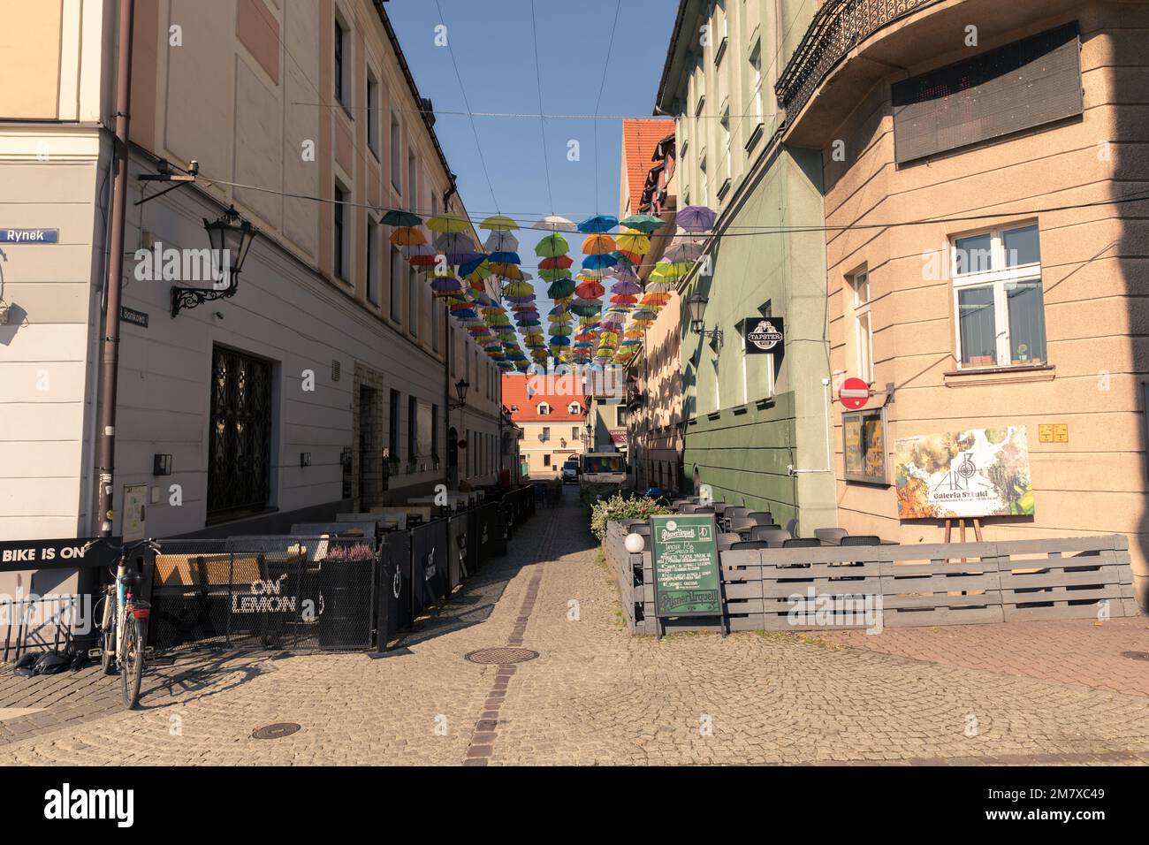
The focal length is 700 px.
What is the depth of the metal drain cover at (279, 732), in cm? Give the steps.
Opposite edges: (251, 735), (301, 727)
Physical size: about 38.8 cm
Apparent size = sqrt((301 - 251)^2 + (735 - 727)^2) = 51 px
Depth = focal length * physical size / apparent size = 700 * 38.8 / 51 = 532.5 cm
